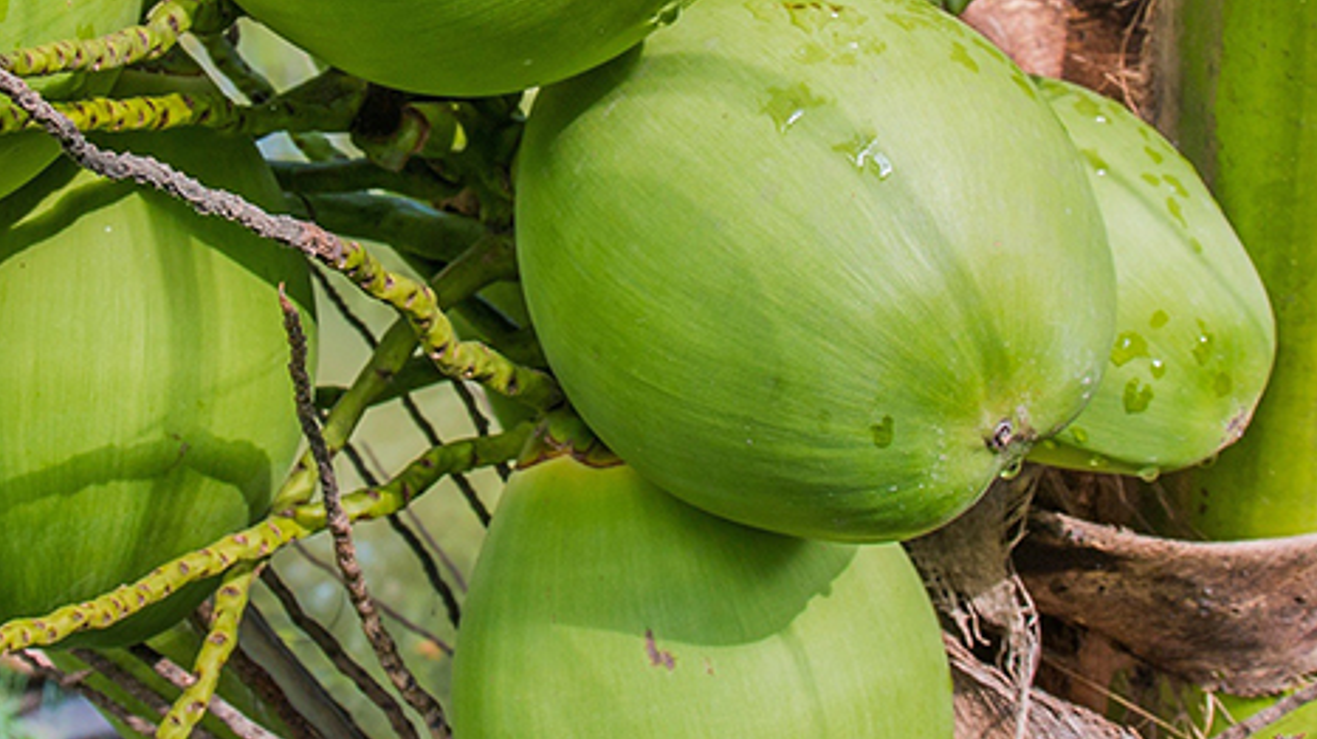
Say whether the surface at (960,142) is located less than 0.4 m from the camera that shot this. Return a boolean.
false
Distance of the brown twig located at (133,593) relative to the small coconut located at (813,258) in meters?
around 0.262 m
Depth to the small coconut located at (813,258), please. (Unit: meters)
around 0.825 m
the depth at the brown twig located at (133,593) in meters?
around 0.845 m
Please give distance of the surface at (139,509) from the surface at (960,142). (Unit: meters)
around 0.331 m
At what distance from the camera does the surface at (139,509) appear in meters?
around 0.908 m
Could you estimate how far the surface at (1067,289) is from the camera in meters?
around 0.851 m
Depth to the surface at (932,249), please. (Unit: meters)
around 0.828 m
